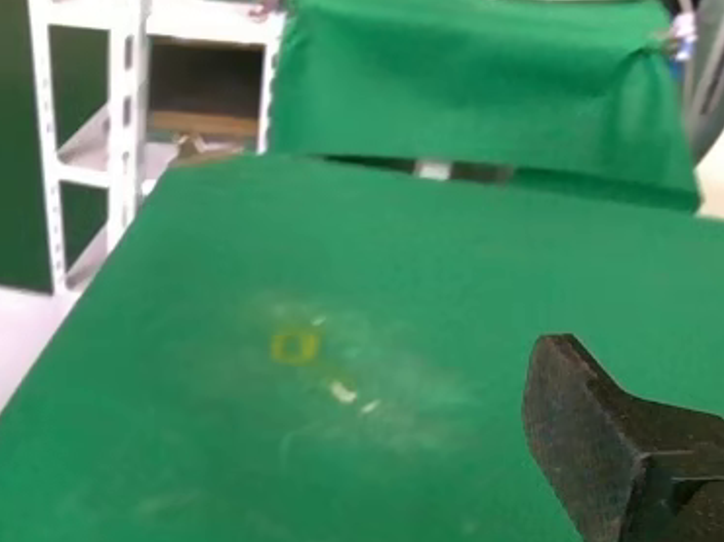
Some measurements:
nearer to lens (the surface at 473,369 / the surface at 200,2):
The surface at 473,369
distance from the surface at 354,59 to the surface at 641,381:
82.5 centimeters
camera-to-surface at 242,463 distance:
47.4 centimeters
the surface at 354,59 farther than the surface at 221,266 by:
67.1 centimeters
the surface at 221,266 to the surface at 242,463 straight line:
19.4 centimeters
